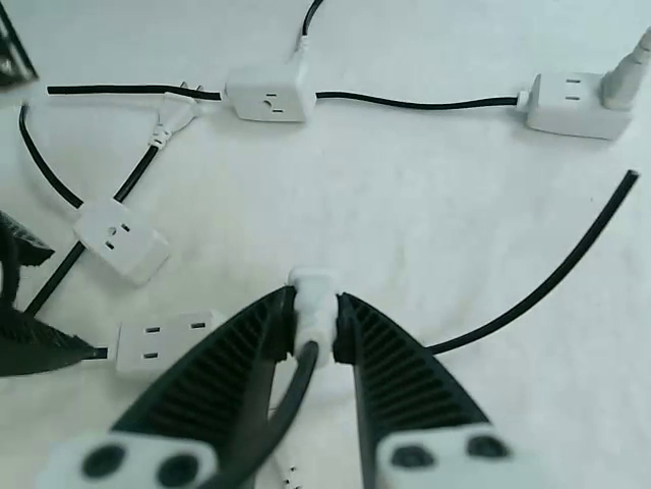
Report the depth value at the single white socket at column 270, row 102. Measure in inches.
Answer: 10.7 inches.
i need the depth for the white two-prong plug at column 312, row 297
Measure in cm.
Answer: 12.9 centimetres.
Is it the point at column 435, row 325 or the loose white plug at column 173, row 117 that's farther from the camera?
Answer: The loose white plug at column 173, row 117.
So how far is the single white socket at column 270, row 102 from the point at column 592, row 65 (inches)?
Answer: 7.4 inches.
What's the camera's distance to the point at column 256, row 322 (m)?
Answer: 0.117 metres.
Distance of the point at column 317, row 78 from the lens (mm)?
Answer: 299 millimetres.
